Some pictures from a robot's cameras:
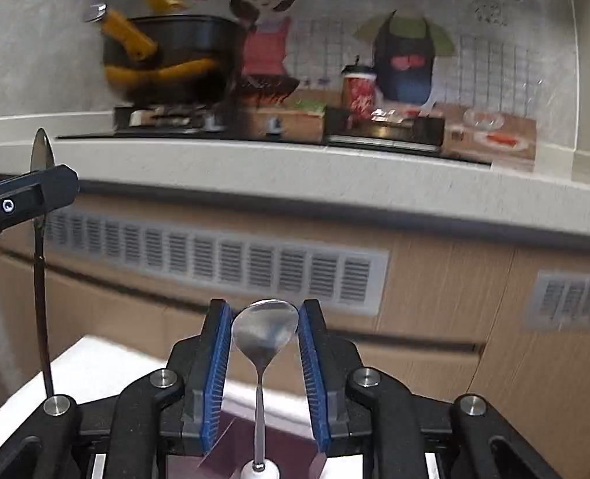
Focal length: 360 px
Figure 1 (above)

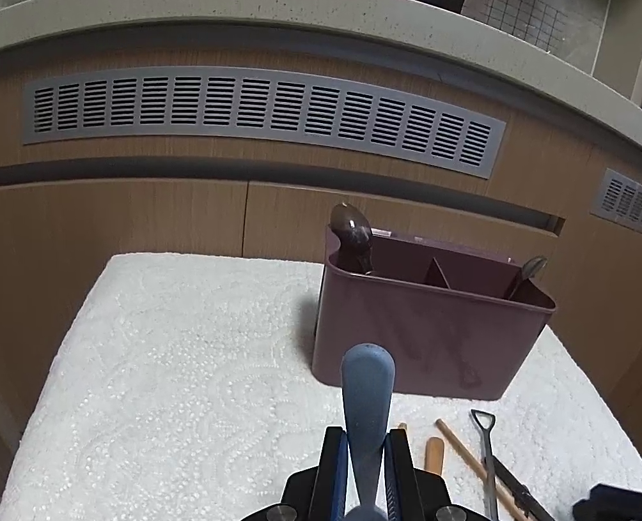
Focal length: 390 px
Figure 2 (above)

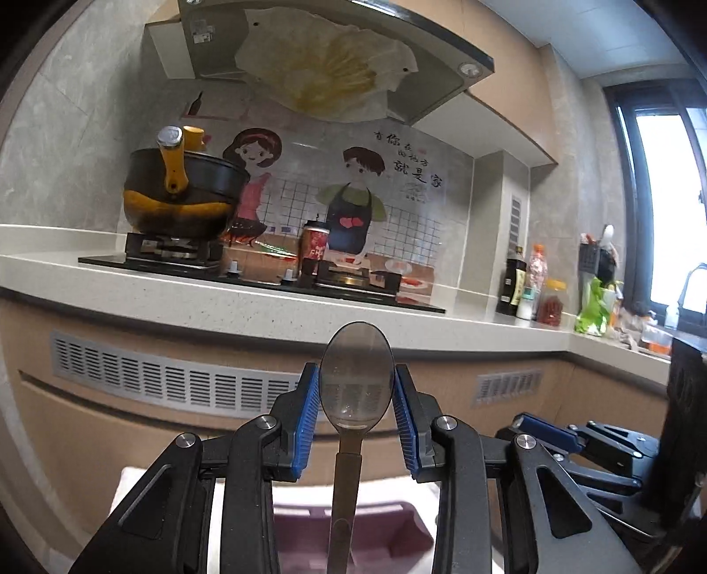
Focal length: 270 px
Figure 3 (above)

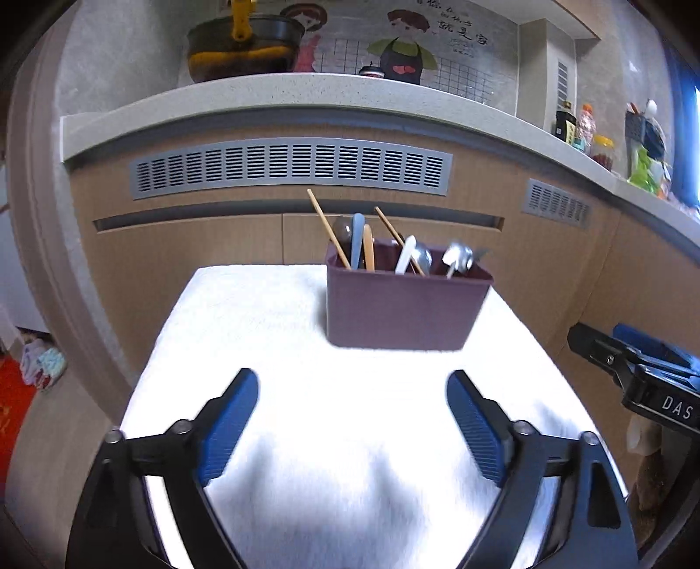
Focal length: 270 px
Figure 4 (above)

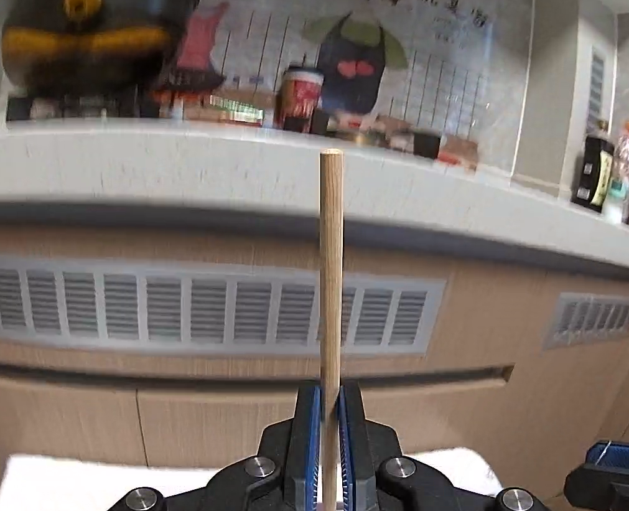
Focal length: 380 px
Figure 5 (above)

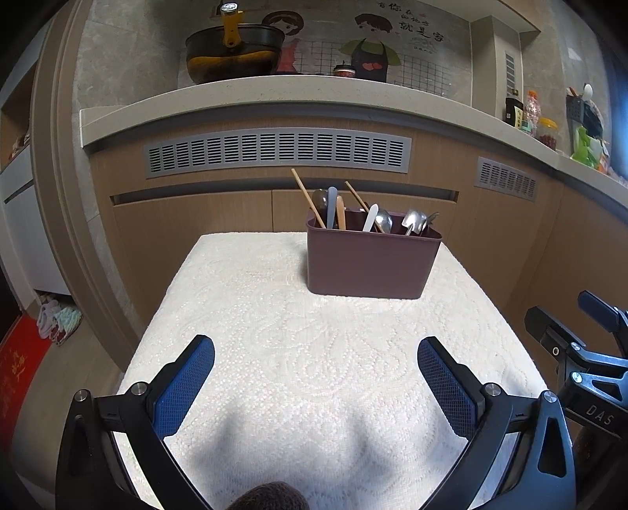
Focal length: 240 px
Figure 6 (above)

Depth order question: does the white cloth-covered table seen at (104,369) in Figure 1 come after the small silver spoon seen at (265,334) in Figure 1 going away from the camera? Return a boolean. true
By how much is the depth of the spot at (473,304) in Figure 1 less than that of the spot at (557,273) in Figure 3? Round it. 45 cm
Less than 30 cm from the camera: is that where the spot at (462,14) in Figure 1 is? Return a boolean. false
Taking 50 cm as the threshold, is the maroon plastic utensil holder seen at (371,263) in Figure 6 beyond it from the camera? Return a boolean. false
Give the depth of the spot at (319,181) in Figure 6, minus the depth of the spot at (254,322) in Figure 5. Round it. 16 cm
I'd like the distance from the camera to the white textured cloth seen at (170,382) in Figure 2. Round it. roughly 28 cm
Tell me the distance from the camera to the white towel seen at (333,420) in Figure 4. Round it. roughly 23 cm
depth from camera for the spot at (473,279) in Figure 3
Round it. roughly 105 cm
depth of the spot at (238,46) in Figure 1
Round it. roughly 63 cm
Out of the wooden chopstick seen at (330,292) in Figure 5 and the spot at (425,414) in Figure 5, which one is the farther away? the spot at (425,414) in Figure 5
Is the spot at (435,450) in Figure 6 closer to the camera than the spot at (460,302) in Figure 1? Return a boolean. true
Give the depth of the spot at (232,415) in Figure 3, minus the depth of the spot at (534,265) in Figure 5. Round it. -5 cm
